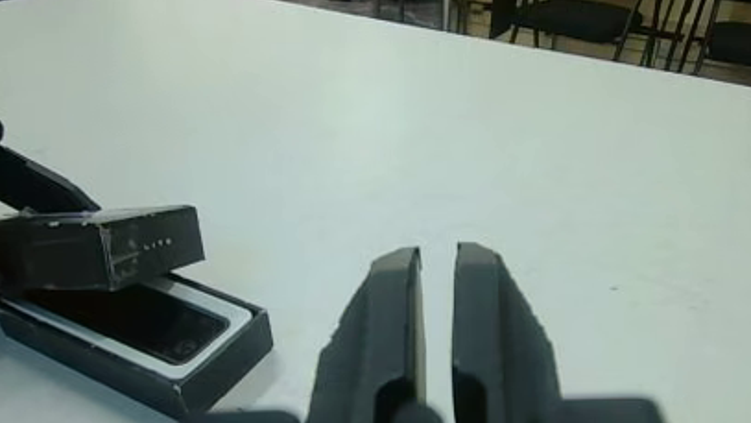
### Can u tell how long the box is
9.6 centimetres

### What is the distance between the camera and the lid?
20.6 centimetres

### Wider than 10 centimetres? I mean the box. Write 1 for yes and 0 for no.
0

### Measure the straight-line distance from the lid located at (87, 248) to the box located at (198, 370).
6.4 centimetres

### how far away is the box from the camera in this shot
19.9 centimetres

